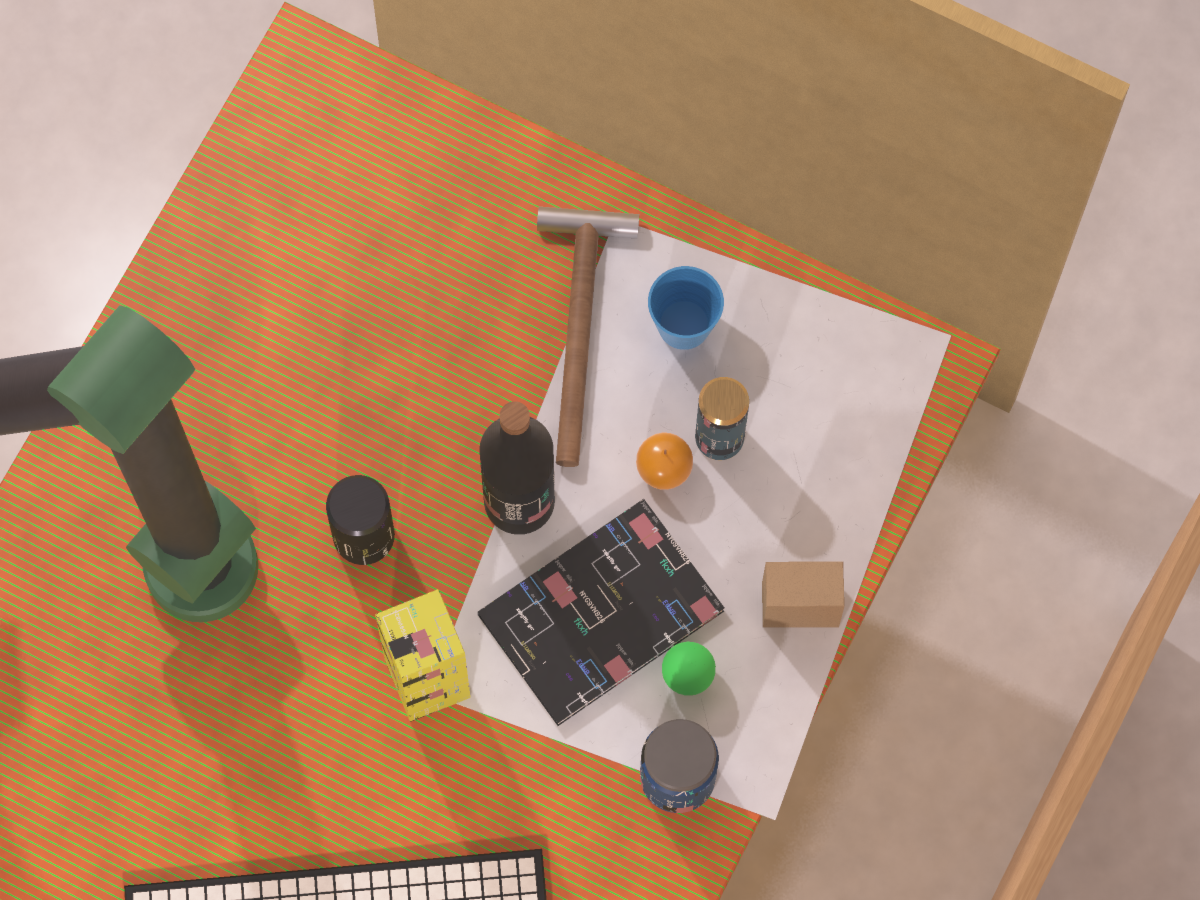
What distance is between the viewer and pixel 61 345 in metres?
4.84

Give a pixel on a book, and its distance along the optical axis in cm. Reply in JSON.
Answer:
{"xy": [600, 612], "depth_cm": 396.9}

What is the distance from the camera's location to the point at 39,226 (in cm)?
489.1

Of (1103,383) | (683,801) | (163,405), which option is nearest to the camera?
(163,405)

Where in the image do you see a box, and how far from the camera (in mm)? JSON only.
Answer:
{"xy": [802, 594], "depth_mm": 3900}

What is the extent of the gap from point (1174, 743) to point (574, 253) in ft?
3.69

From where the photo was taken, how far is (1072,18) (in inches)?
196.22

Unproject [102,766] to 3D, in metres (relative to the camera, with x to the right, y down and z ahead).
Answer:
(-0.521, 0.331, 3.935)

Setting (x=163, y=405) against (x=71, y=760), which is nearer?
(x=163, y=405)

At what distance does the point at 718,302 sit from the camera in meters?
4.02

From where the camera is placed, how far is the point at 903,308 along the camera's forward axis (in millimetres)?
4087

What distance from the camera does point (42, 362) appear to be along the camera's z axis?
3.44m

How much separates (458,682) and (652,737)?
0.691 feet

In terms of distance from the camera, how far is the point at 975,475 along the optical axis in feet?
15.74

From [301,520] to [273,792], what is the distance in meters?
0.30

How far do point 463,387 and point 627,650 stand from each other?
1.132 feet

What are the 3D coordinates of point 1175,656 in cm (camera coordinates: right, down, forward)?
(72.5, 26.0, 473.0)

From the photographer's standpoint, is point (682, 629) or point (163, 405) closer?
point (163, 405)

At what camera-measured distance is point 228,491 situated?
4023 millimetres
